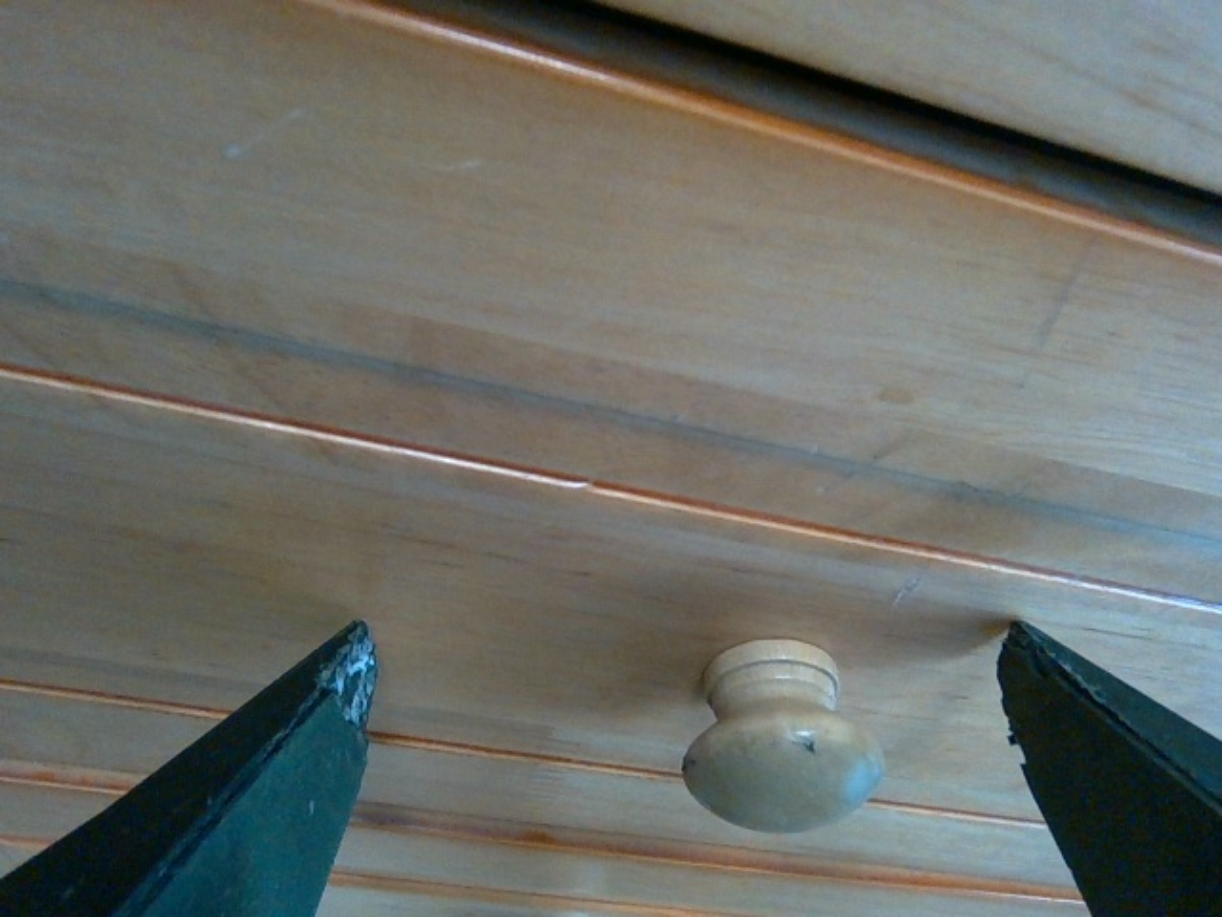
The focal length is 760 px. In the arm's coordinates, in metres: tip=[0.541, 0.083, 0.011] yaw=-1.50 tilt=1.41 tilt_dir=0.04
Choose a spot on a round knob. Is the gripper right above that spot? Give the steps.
Round knob: at (779, 742)
Spot straight below the gripper: (671, 638)
Gap right in the image ~ 0.012 m
Gap up in the image ~ -0.014 m
Image right, in the arm's axes = (cos(yaw), sin(yaw)) = (cos(-1.50), sin(-1.50)) = (0.071, -0.997)
Image up, in the arm's axes = (-sin(yaw), cos(yaw)) = (0.997, 0.071)
Move = gap right * image right + gap up * image up = 0.012 * (0.071, -0.997) + (-0.014) * (0.997, 0.071) = (-0.013, -0.013) m
Goal = tip + move = (0.541, 0.083) + (-0.013, -0.013) = (0.528, 0.070) m
Distance to move = sqrt((-0.013)**2 + (-0.013)**2) = 0.018 m
Lined up (within 0.02 m)? 0.018 < 0.02, so yes
